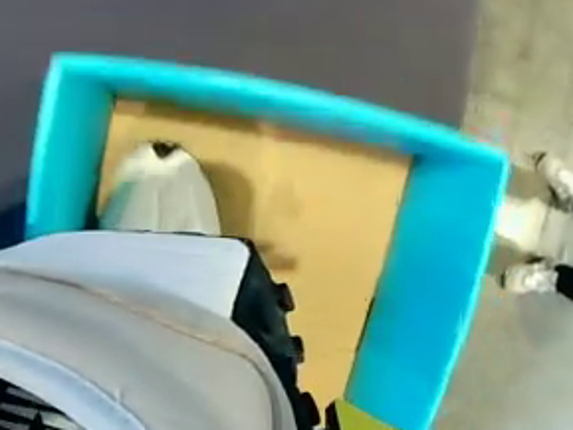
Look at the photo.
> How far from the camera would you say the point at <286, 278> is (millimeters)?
387 mm
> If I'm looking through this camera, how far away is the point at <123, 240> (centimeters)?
11.9 cm
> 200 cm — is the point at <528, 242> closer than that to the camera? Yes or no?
yes
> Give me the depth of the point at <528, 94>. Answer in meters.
1.253 m
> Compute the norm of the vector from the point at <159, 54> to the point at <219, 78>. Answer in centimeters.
15.8 cm
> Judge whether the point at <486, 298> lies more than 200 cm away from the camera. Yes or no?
no
